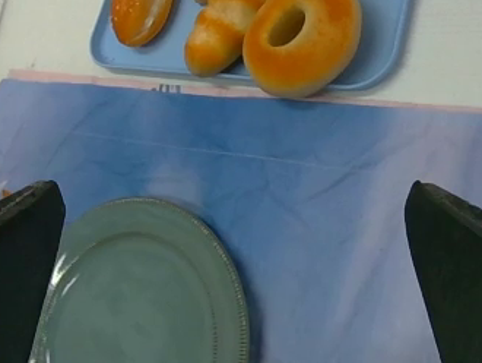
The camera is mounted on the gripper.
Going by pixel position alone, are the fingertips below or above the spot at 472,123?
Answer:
Below
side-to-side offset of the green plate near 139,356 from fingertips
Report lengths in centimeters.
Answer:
Left 6.8cm
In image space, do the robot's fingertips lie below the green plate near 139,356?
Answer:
No
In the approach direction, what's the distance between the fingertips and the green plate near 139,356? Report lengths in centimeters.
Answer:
6.0cm
